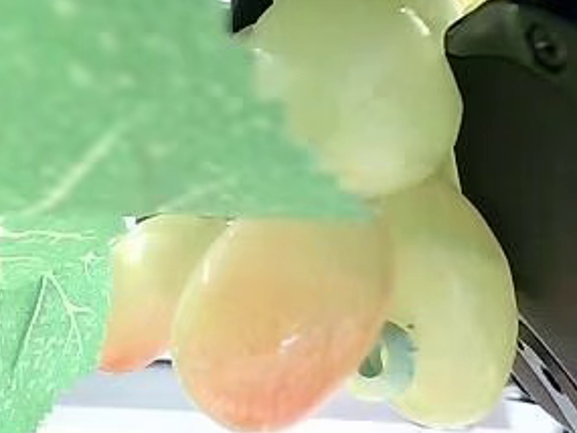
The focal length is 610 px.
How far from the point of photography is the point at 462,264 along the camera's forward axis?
0.084 meters

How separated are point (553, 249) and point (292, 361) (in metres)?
0.035

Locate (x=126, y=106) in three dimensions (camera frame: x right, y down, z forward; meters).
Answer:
(-0.015, -0.010, 0.054)

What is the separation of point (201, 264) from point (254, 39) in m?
0.031

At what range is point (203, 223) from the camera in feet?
0.289

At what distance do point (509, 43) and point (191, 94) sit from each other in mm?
36

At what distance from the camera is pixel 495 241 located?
0.088 m

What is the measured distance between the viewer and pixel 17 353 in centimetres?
8.7

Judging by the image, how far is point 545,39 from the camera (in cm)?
6.5

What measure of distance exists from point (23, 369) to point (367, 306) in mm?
50

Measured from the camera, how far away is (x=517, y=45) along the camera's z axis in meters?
0.068

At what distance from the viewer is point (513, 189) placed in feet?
0.271

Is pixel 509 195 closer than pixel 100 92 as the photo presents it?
No

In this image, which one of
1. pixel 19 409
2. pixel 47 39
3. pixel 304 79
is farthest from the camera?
pixel 19 409

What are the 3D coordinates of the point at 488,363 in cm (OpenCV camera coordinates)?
(2.5, 1.8, 8.6)

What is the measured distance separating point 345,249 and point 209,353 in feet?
0.070

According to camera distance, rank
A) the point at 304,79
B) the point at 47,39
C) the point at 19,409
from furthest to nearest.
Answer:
the point at 19,409, the point at 304,79, the point at 47,39

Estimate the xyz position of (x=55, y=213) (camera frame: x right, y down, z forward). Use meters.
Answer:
(-0.023, 0.000, 0.059)

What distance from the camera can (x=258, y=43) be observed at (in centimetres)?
7.4

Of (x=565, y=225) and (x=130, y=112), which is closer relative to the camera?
(x=130, y=112)

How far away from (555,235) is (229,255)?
4.0 centimetres

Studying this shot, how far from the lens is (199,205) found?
6.7 centimetres

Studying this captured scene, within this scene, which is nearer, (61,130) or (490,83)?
(61,130)
